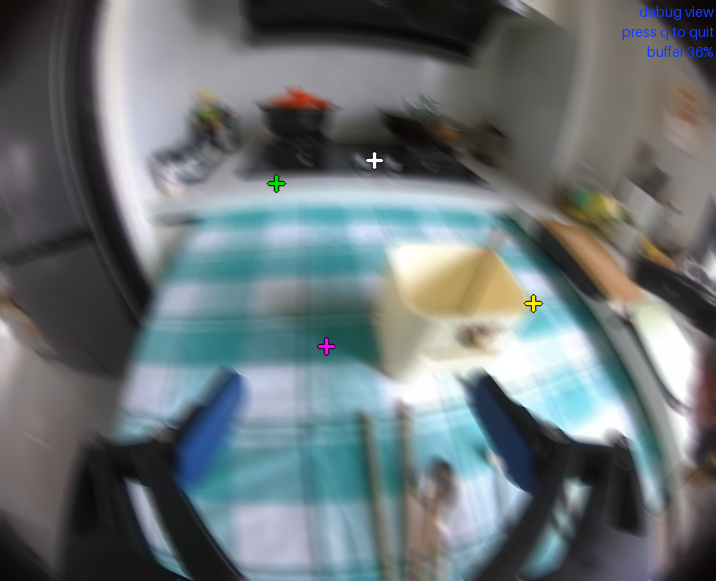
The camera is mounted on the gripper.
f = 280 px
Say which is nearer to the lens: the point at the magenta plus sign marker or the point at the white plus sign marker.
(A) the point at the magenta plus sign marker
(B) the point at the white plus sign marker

A

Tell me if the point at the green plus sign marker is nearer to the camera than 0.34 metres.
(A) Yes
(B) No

B

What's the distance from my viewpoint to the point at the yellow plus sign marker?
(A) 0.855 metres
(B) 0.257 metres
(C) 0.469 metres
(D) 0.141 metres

C

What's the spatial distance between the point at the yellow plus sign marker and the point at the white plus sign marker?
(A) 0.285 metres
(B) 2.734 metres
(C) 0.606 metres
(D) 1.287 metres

C

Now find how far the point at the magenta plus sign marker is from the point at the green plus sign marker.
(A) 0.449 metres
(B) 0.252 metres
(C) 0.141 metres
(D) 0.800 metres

A

